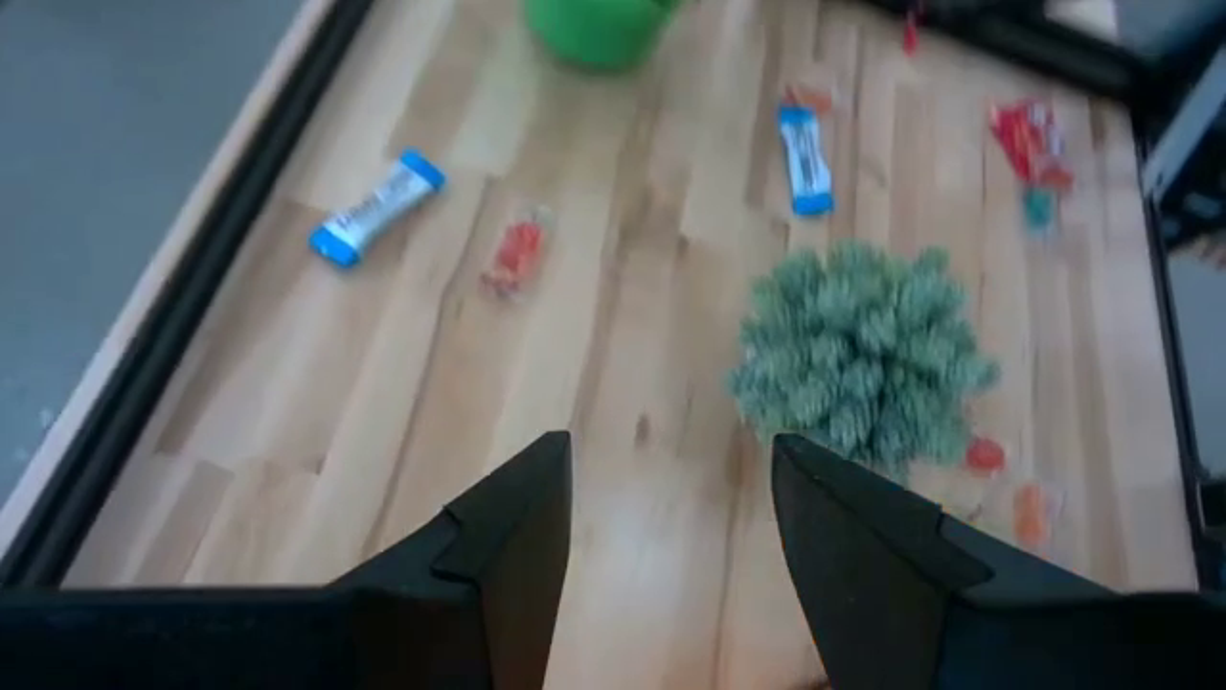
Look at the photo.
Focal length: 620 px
Input: Can you estimate how wide the red packet at 512,269 actually is?
Output: 1.3 in
